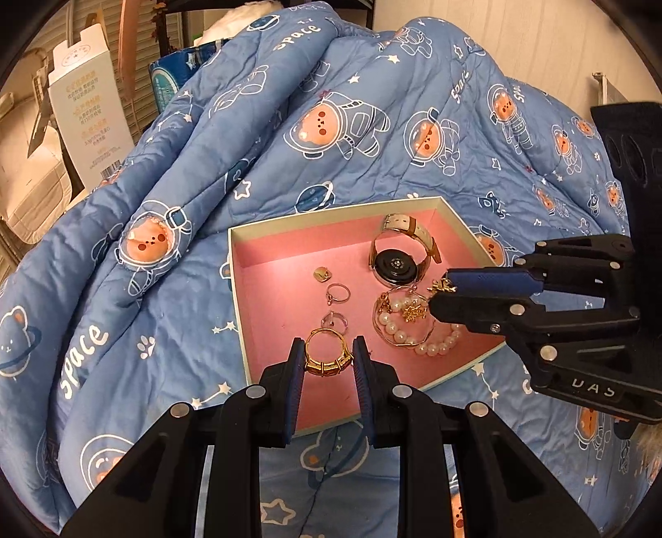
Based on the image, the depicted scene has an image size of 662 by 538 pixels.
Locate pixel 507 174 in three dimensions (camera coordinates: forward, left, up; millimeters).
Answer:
(335, -301, 164)

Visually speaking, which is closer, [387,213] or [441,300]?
[441,300]

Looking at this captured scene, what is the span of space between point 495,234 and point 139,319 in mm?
391

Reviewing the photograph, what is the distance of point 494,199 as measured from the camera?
1.040ft

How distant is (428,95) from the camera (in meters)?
0.247

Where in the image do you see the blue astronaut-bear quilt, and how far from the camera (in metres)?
(372,136), 0.254 metres

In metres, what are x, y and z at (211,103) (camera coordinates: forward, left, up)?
(0.239, 0.146, 0.206)

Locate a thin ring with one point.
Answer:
[338,293]

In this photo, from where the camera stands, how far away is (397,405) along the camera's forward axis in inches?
2.80

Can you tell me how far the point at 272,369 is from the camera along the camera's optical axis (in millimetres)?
94

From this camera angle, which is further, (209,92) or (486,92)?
(486,92)

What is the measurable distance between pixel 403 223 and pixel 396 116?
163 mm

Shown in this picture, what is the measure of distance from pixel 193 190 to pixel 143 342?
0.441 feet

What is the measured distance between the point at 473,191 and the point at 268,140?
0.285 m

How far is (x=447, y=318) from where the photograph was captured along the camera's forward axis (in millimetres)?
119

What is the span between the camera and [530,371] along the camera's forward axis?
6.8 centimetres

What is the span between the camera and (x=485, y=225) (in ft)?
0.912

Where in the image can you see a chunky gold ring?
[327, 352]

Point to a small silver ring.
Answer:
(334, 319)

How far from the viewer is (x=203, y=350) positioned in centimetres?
16.2

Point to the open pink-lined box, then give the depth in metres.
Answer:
(273, 290), 0.205 metres
